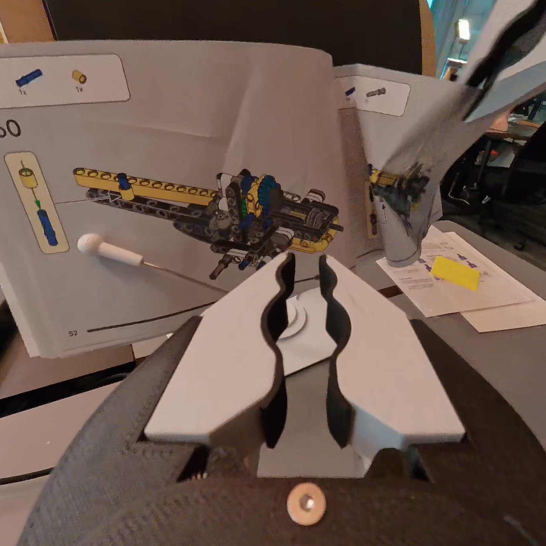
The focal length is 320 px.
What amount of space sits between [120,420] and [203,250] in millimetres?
110

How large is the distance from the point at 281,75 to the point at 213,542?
0.611 ft

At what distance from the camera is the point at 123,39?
0.153 metres

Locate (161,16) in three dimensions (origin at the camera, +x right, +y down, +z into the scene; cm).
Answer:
(-4.9, -11.7, 16.0)

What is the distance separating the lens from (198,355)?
8.4 cm

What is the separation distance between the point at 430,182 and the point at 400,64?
0.413 feet

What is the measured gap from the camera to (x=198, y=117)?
158 mm

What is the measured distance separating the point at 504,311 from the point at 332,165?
0.411m

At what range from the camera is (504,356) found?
1.181ft

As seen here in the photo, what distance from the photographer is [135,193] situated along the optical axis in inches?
6.19

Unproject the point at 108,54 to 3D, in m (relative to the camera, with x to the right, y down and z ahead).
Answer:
(-0.065, -0.088, 0.143)

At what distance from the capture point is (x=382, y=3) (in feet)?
0.820

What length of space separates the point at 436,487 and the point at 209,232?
0.479ft

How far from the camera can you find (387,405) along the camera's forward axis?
6.6 centimetres

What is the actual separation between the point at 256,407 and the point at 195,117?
13.7cm

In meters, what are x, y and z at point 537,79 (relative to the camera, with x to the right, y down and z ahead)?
(0.130, -0.094, 0.144)

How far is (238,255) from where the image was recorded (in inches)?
7.06

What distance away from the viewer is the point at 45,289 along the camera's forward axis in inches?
6.39
